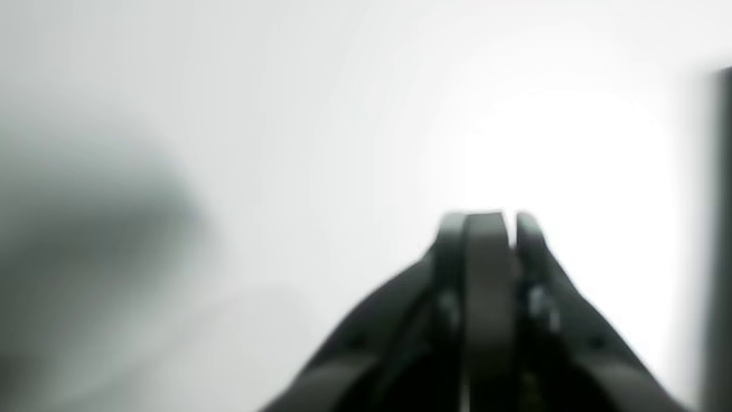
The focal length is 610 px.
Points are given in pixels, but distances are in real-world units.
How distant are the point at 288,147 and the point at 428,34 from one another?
0.197ft

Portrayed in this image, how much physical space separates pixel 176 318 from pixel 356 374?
0.454 ft

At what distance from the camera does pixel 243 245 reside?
0.671 ft

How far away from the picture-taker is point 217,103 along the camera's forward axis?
20.5 centimetres

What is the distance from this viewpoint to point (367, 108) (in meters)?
0.208

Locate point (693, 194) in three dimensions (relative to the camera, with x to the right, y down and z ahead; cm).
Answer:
(12.5, -0.5, 21.6)

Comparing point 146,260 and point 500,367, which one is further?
point 146,260

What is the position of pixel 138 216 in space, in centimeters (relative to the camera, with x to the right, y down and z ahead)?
(-6.8, 0.4, 20.2)

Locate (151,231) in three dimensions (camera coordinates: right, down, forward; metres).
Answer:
(-0.064, 0.008, 0.202)

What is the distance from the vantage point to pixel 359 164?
207 mm

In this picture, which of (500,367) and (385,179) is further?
(385,179)

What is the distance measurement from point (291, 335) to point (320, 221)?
3.9cm

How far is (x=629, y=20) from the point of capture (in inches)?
8.48

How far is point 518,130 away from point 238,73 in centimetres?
9.3

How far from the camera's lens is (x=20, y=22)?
7.87 inches

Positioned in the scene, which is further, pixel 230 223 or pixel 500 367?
pixel 230 223

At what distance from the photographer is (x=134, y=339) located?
0.201m

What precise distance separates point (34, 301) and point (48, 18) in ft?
0.272

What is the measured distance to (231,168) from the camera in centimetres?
20.5

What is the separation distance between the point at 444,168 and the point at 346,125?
3.5cm

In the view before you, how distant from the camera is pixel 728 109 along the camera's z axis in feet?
0.717
